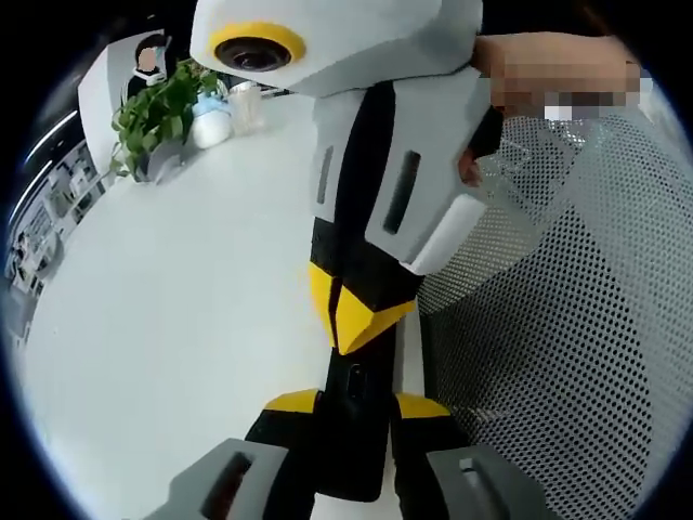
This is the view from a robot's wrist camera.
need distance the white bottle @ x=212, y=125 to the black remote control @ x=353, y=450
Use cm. 65.0 centimeters
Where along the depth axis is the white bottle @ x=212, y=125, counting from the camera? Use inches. 15.5 inches
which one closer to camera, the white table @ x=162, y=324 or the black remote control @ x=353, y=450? The black remote control
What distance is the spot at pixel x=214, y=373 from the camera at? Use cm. 12.2 centimeters
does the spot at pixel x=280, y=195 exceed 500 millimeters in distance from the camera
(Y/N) N
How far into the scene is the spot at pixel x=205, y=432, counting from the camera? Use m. 0.097 meters
